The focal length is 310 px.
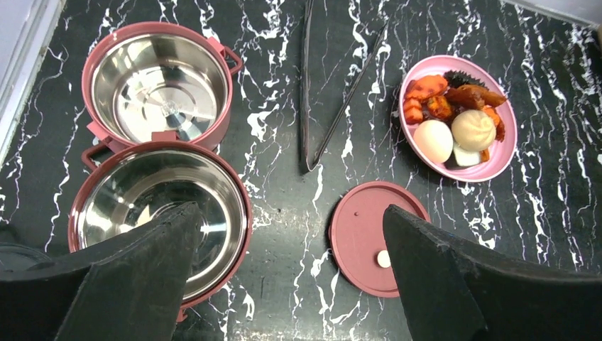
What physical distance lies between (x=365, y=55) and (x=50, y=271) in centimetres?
47.5

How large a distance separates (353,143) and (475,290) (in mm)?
359

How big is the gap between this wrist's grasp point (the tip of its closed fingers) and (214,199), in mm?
228

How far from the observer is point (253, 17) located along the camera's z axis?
1.431 feet

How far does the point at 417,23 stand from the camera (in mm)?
509

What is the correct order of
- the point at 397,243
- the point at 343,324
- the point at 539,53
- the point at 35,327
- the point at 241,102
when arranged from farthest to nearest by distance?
the point at 539,53, the point at 241,102, the point at 343,324, the point at 397,243, the point at 35,327

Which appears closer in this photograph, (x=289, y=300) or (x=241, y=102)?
(x=289, y=300)

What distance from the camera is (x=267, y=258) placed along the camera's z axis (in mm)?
360

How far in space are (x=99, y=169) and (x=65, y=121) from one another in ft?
0.474

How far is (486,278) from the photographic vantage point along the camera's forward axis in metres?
0.070

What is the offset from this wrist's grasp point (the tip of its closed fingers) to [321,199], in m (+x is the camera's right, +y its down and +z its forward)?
(0.035, 0.015, 0.244)

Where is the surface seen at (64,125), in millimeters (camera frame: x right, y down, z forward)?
(-261, -54, 343)

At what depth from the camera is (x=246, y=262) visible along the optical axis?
354mm

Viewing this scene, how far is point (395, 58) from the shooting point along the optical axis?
1.570ft

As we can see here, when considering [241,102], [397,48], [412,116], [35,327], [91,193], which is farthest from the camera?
[397,48]

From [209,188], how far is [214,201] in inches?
0.79

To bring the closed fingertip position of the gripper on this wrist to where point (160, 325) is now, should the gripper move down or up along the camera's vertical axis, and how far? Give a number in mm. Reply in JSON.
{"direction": "down", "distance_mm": 36}

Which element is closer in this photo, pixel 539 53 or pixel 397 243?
pixel 397 243

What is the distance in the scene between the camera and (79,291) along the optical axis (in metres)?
0.067

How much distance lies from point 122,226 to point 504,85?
0.610 meters

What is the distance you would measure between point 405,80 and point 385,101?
0.039 m

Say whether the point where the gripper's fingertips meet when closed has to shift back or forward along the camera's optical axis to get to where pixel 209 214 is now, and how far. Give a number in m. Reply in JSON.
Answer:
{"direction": "forward", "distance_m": 0.203}

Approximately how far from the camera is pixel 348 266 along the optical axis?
37.6cm

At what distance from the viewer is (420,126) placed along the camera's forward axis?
41.8 cm

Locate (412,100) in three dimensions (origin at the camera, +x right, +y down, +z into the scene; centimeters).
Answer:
(16.5, -10.3, 43.3)

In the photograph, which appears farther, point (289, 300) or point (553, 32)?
point (553, 32)

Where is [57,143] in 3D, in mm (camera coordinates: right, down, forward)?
(-264, -33, 337)
